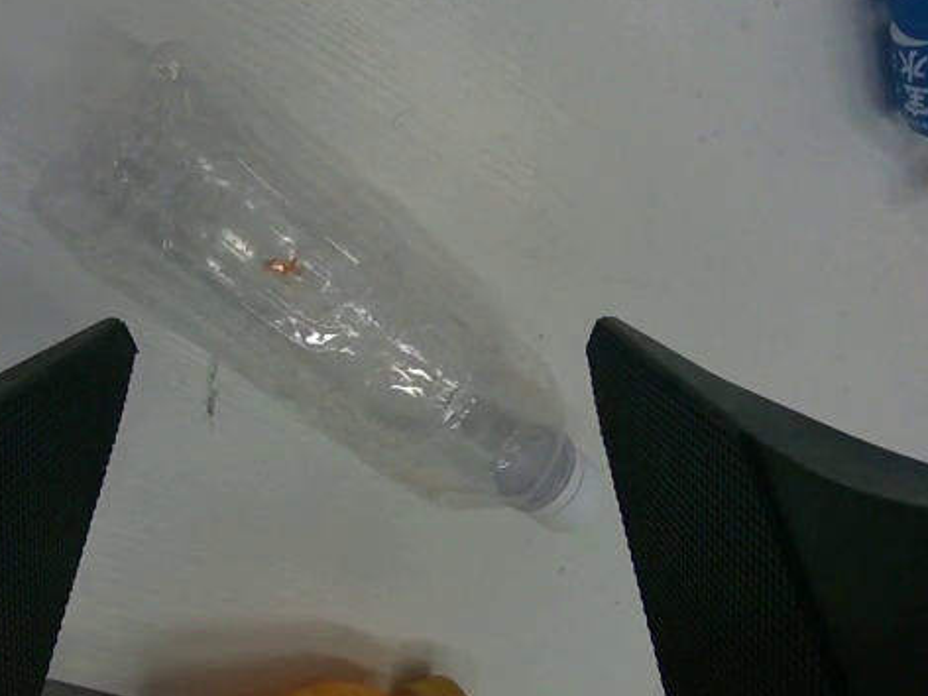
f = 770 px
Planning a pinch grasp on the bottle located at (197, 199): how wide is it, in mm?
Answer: Approx. 77 mm
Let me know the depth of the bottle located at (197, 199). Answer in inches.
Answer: Approx. 9.5 in
